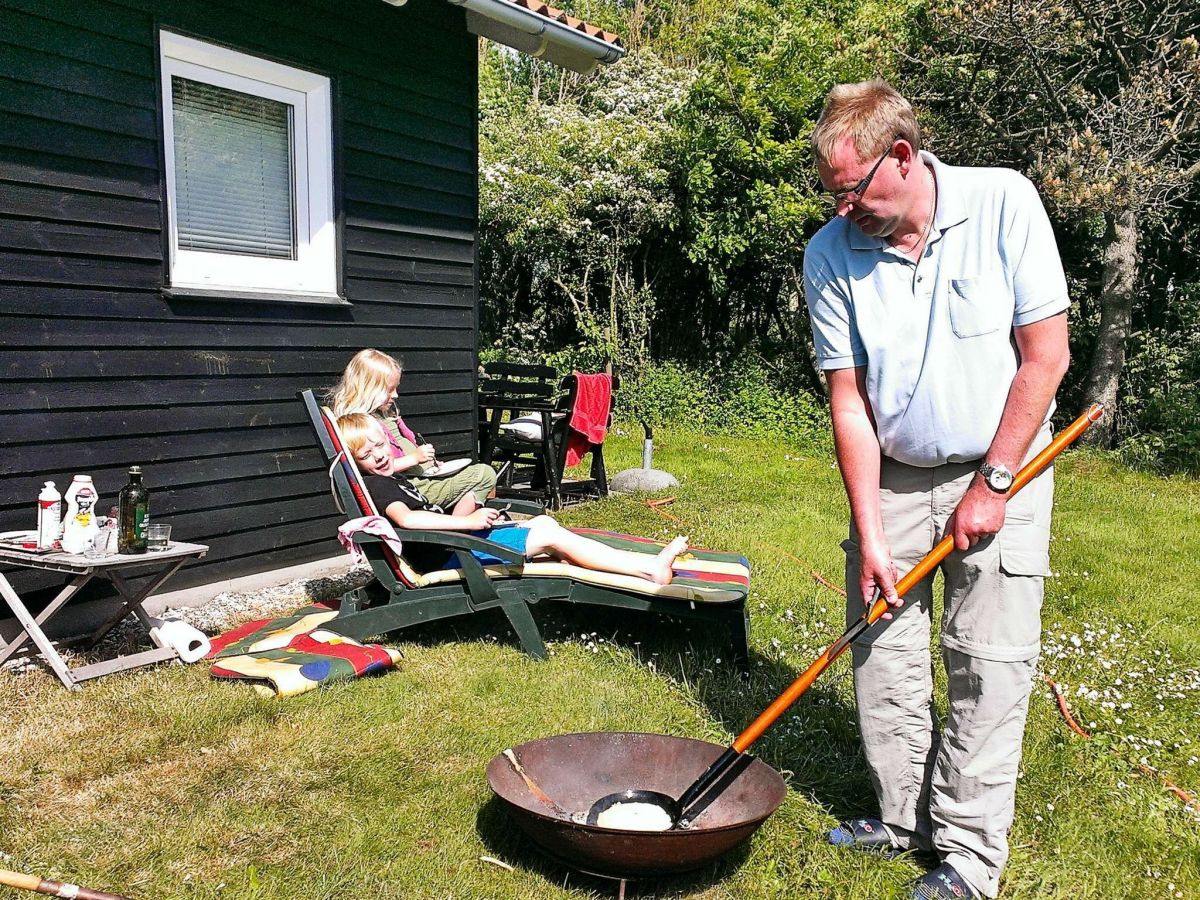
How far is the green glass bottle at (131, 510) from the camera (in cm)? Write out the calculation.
Edges: (133, 465), (133, 554)
Actual size ~ 36.3 cm
Apparent size = 554 - 465 = 89 px
Focal length ~ 980 px
Distance from the camera = focal length * actual size / apparent size = 980 * 36.3 / 89 = 399.7 cm
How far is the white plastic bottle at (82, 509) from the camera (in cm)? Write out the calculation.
Edges: (85, 474), (78, 554)
Actual size ~ 32.1 cm
Apparent size = sqrt((85 - 78)**2 + (554 - 474)**2) = 80 px
Distance from the camera = focal length * actual size / apparent size = 980 * 32.1 / 80 = 393.2 cm
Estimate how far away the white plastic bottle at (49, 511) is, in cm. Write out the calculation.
Edges: (49, 480), (49, 550)
Actual size ~ 28.5 cm
Apparent size = 550 - 480 = 70 px
Distance from the camera = focal length * actual size / apparent size = 980 * 28.5 / 70 = 399.0 cm
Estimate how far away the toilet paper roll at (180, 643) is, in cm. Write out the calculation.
Edges: (152, 620), (208, 654)
Actual size ~ 27.7 cm
Apparent size = sqrt((208 - 152)**2 + (654 - 620)**2) = 66 px
Distance from the camera = focal length * actual size / apparent size = 980 * 27.7 / 66 = 411.3 cm
